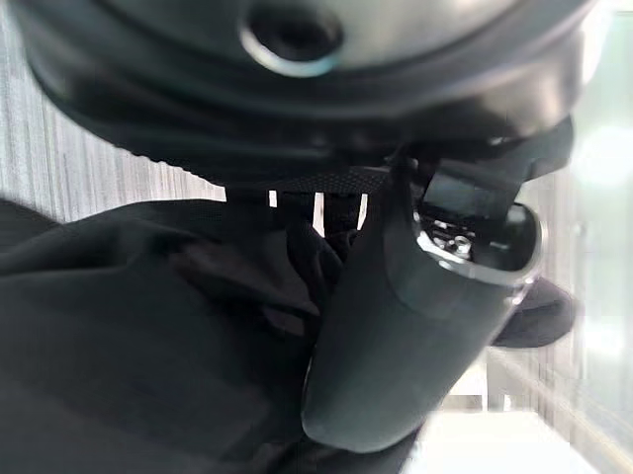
> Quick one: depth of point (x=215, y=376)? (Unit: cm)
8.5 centimetres.
> In this photo, does point (x=168, y=459) lie less than 4 centimetres from the point the shot was taken from? Return a boolean.
False
> How much distance separates the camera from point (x=348, y=440)? (Unit: cm)
8.3 centimetres.
